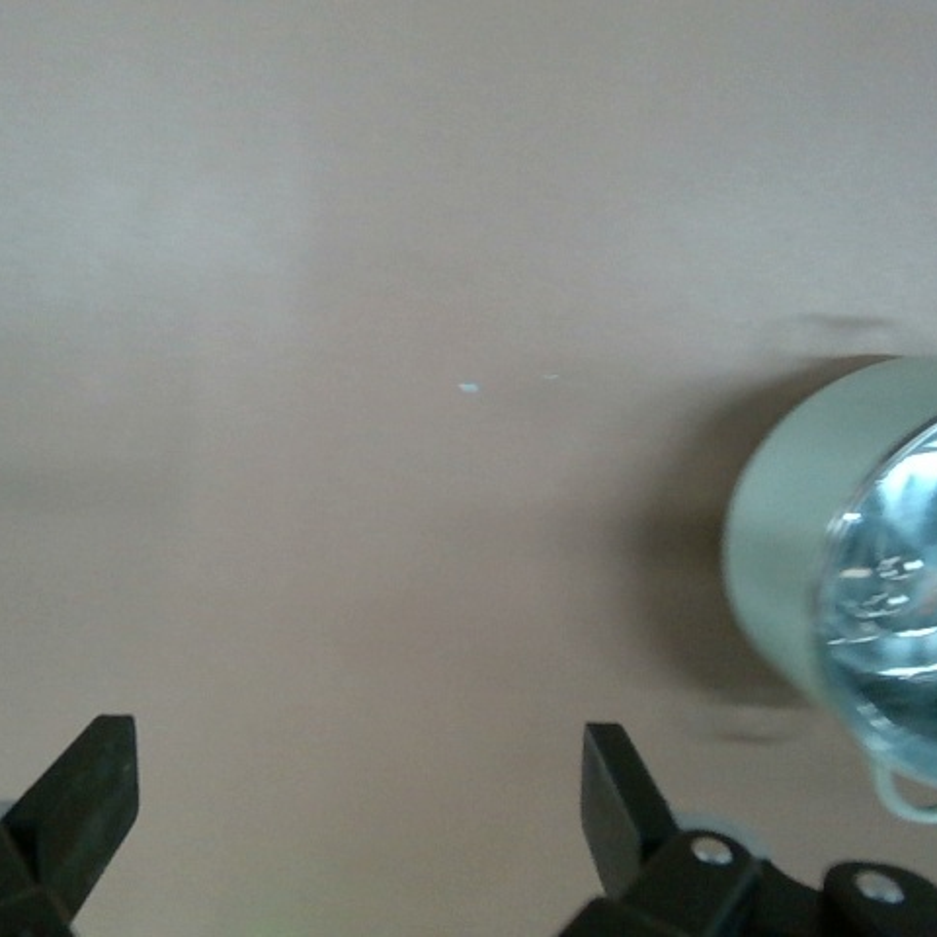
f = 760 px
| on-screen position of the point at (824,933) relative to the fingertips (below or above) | Below. |
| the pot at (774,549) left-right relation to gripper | Right. |
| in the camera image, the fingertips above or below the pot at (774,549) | Below. |
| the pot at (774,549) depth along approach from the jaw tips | 29 cm. |
